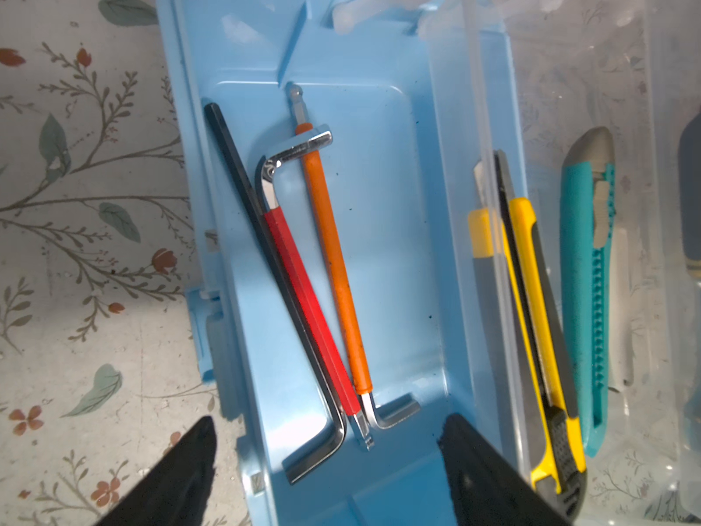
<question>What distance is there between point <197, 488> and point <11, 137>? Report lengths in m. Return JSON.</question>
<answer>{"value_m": 0.164}</answer>
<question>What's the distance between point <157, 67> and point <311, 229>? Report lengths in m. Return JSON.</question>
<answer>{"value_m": 0.114}</answer>
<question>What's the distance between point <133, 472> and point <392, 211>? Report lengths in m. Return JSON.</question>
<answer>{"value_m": 0.205}</answer>
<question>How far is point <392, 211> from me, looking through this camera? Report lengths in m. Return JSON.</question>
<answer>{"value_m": 0.210}</answer>
